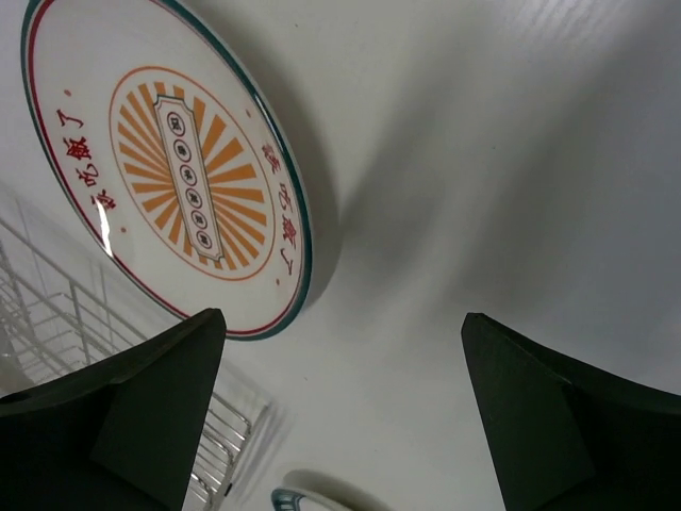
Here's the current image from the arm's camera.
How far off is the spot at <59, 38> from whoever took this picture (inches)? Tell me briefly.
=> The spot at <59, 38> has a depth from the camera of 8.6in.
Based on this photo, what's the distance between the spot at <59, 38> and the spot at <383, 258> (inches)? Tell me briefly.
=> The spot at <383, 258> lies at a distance from the spot at <59, 38> of about 8.1in.
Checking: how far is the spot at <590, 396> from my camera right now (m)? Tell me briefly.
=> The distance between the lens and the spot at <590, 396> is 0.075m.
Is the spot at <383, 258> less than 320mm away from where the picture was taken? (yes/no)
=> Yes.
